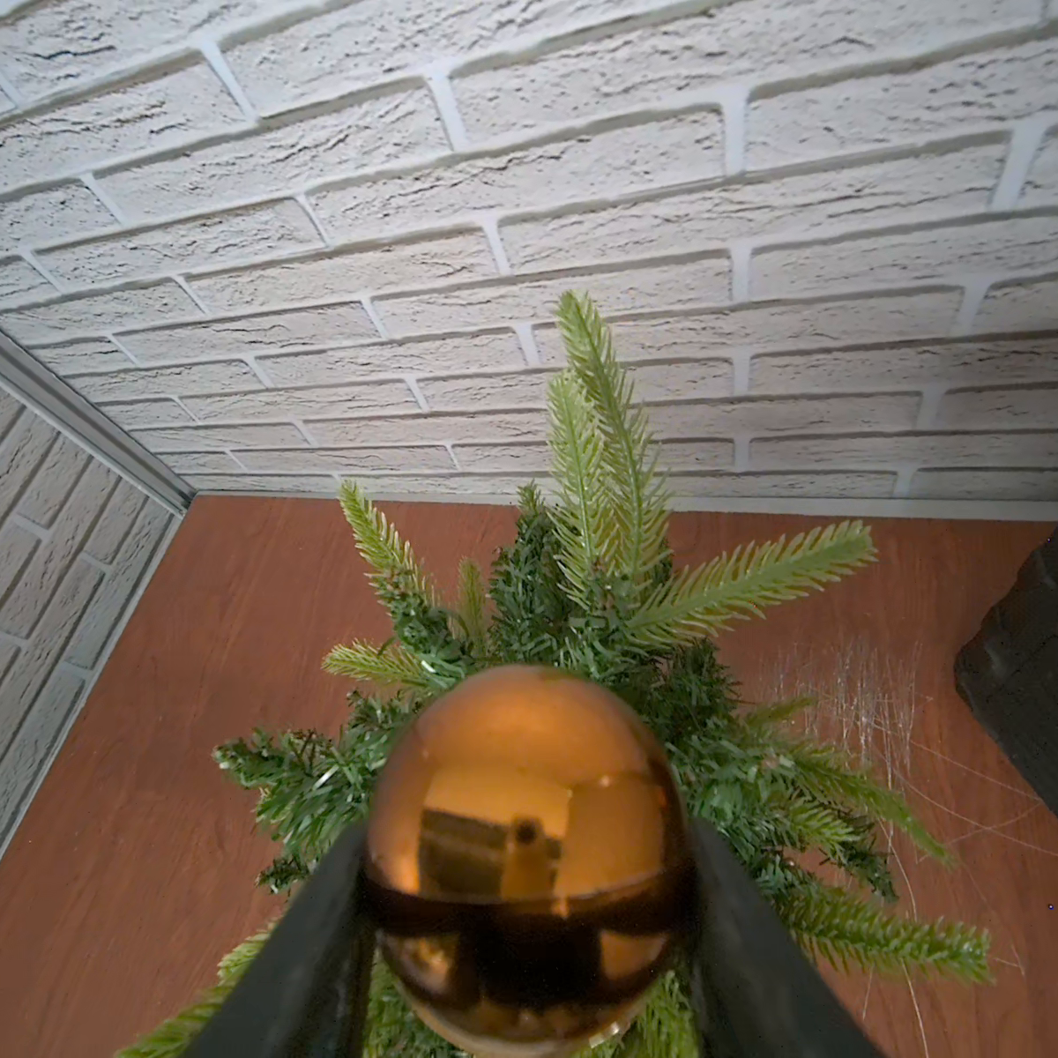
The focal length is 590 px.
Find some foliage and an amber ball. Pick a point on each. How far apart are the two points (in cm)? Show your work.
Foliage: pixel (639, 611), depth ≈ 19.0 cm
Amber ball: pixel (527, 843), depth ≈ 7.3 cm
Difference across the image ≈ 3.6 cm
Depth difference = 19.0 − 7.3 = 11.7 cm
Total distance = √(difference across the image² + depth difference²) = √(3.6² + 11.7²) = 12.2 cm
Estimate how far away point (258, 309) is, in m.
0.534
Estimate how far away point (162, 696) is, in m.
0.680
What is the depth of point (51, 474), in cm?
71.4
